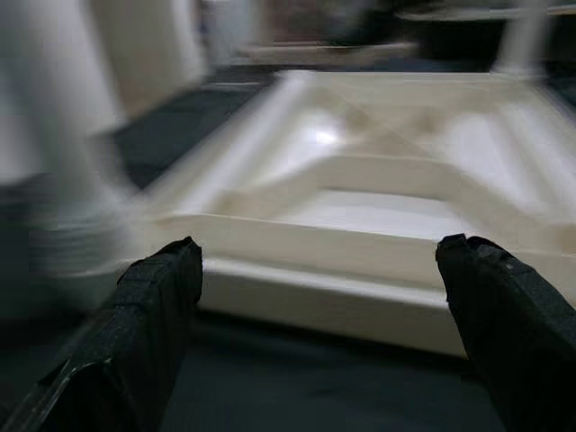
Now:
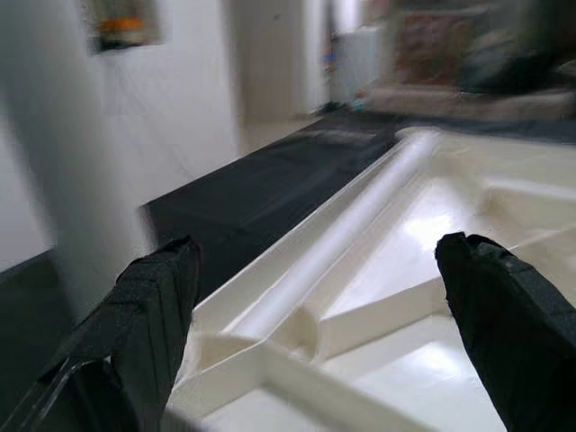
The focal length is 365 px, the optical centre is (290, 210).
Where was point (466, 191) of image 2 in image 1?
[337, 108]
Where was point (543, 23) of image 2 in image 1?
out of view
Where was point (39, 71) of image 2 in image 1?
out of view
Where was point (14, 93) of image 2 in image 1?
out of view
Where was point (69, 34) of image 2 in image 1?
out of view
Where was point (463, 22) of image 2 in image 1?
out of view
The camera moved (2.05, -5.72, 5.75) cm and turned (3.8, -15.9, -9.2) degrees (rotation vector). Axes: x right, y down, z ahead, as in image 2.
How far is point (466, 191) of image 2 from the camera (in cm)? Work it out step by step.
Same point in image 1: (337, 108)
Lens distortion: small
Corrected for the turn = (337, 108) rotated by (-3.8, 15.9, 9.2) degrees = (460, 144)
Shift in y = 144 - 191 = -47 px
Pixels from centre = 144 - 210 = -66 px
Depth = (focal length · move down - pixels from centre · move ahead) / shift = (365 · (-5.72) - (-66) · 5.75) / (-47) = (-2087.8 - (-379.5)) / (-47) = -1708.3 / (-47) = 36.3 cm
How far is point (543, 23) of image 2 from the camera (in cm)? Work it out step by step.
Same point in image 1: out of view, so can't triangulate
Estimated depth ≈ 88.7 cm
